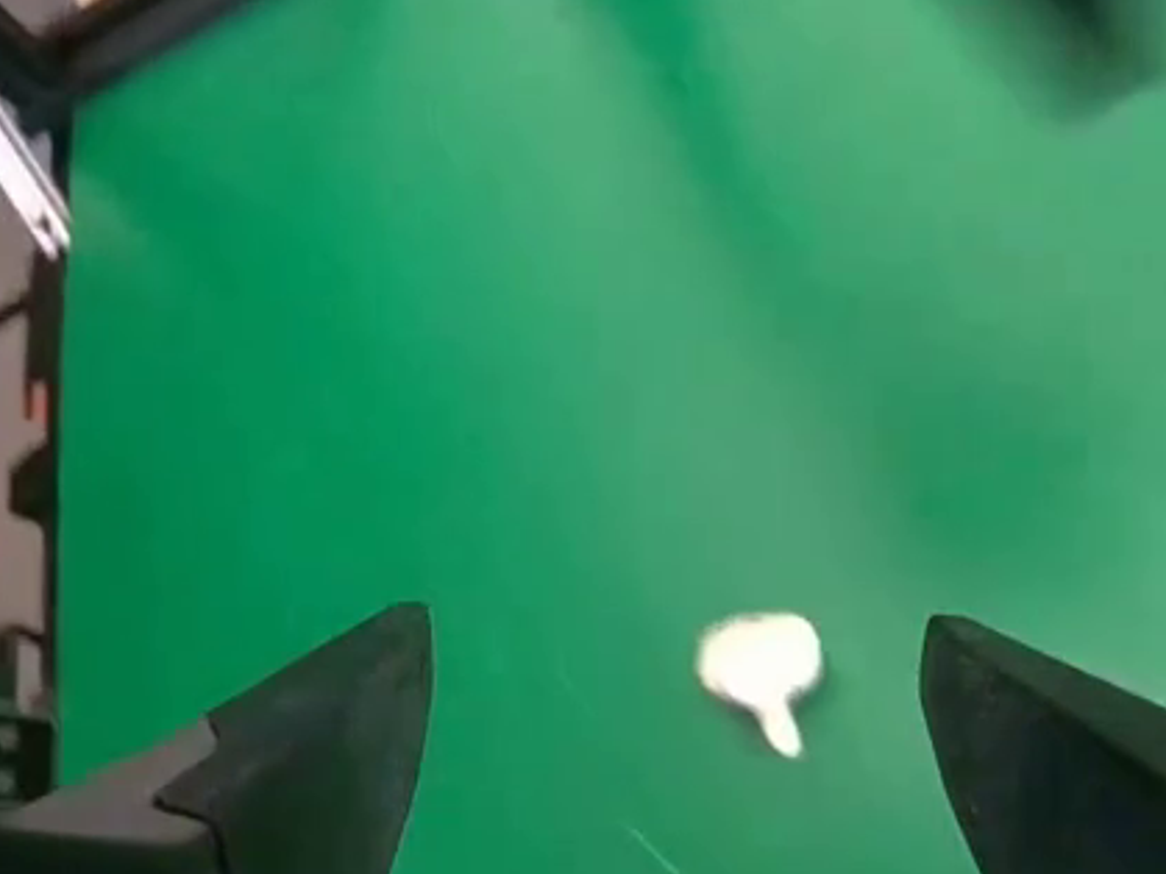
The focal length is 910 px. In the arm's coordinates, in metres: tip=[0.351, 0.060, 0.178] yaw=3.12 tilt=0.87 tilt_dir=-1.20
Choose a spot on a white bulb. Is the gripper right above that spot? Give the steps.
White bulb: pixel (761, 647)
Where the gripper would land: (899, 794)
Offset right in the image ≈ -0.030 m
Offset up in the image ≈ 0.040 m
Image right, in the arm's axes = (cos(yaw), sin(yaw)) = (cos(3.12), sin(3.12)) = (-1.000, 0.022)
Image up, in the arm's axes = (-sin(yaw), cos(yaw)) = (-0.022, -1.000)
Move = offset right × image right + offset up × image up = -0.030 × (-1.000, 0.022) + 0.040 × (-0.022, -1.000) = (0.029, -0.041) m
New position = tip + move = (0.351, 0.060) + (0.029, -0.041) = (0.380, 0.019) m
Length of the move = √(0.029² + (-0.041)²) = 0.050 m
Lined up (within 0.02 m)? 0.050 ≥ 0.02, so no
